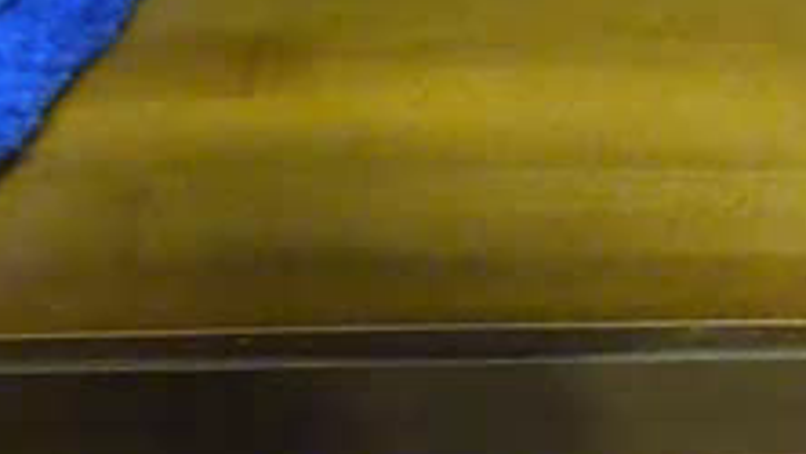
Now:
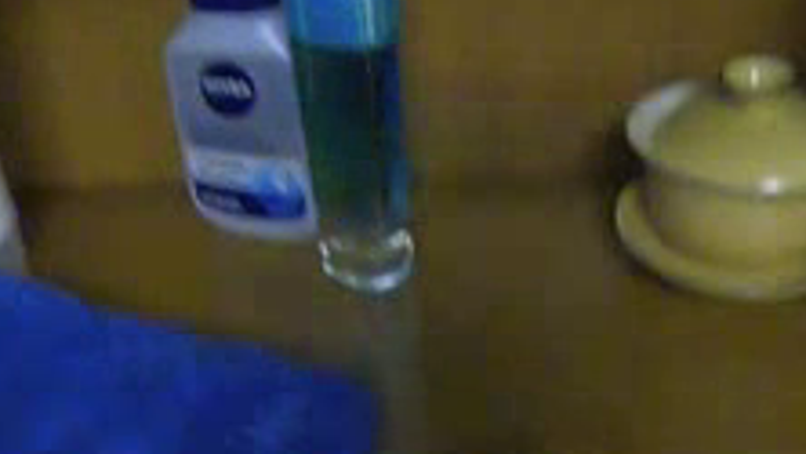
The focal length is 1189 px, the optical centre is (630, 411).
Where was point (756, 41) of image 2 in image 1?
out of view
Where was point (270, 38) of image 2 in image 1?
out of view
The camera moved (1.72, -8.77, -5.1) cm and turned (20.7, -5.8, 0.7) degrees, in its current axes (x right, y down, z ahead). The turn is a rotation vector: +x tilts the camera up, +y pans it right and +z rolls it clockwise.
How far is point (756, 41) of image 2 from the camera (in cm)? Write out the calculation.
Same point in image 1: out of view, so can't triangulate
Depth ≈ 43.7 cm
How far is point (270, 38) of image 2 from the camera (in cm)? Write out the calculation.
Same point in image 1: out of view, so can't triangulate
Depth ≈ 37.3 cm
